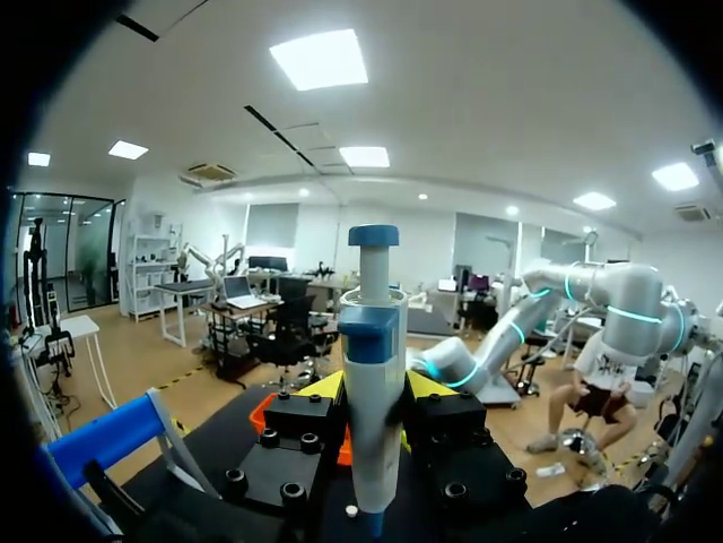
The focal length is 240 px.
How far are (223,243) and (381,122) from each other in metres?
4.930

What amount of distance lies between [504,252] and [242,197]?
6.197 meters

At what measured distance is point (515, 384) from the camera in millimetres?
2227

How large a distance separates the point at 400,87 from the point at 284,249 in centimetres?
470.6

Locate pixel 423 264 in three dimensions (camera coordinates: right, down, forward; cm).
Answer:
(107.9, -40.6, 510.5)

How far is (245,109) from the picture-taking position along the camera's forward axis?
62.85 inches

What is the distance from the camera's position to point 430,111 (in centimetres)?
170.0

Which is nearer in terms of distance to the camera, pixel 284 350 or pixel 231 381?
pixel 284 350

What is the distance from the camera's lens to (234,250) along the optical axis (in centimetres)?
304.2

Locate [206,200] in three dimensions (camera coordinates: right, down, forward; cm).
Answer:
(-385.4, -189.8, 433.0)

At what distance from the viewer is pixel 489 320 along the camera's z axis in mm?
4448

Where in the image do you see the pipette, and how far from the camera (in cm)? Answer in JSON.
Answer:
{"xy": [373, 408], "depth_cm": 8.1}

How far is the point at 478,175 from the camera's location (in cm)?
302.0

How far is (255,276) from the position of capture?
4.964 meters

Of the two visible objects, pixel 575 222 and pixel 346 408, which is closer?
pixel 346 408

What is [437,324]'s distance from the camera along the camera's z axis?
6.683 feet

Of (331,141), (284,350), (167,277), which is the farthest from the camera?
(167,277)

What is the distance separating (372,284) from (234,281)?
2473 millimetres
